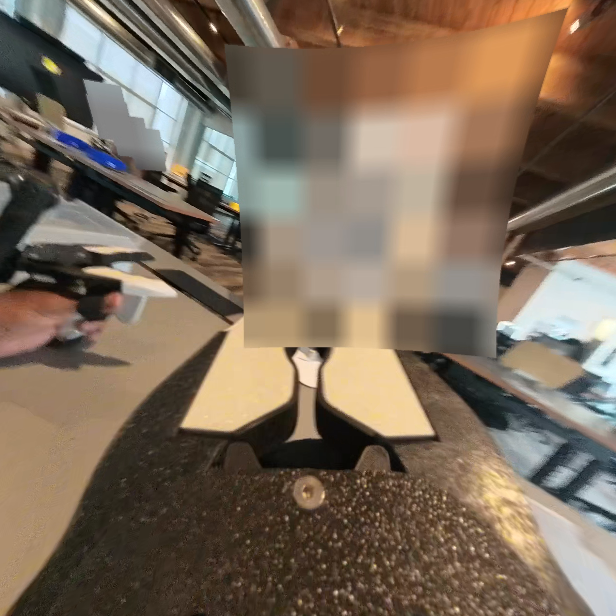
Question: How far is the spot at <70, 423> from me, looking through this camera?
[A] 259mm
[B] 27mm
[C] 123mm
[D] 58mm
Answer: [A] 259mm

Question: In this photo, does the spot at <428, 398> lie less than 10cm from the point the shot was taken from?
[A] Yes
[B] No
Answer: [A] Yes

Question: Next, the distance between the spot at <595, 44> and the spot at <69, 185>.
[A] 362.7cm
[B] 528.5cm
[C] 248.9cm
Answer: [B] 528.5cm

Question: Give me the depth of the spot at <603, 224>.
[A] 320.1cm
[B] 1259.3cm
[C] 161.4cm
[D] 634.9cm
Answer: [A] 320.1cm

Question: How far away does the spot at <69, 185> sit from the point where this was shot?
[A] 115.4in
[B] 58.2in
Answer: [A] 115.4in

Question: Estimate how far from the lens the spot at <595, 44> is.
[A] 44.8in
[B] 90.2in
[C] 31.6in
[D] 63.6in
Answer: [B] 90.2in

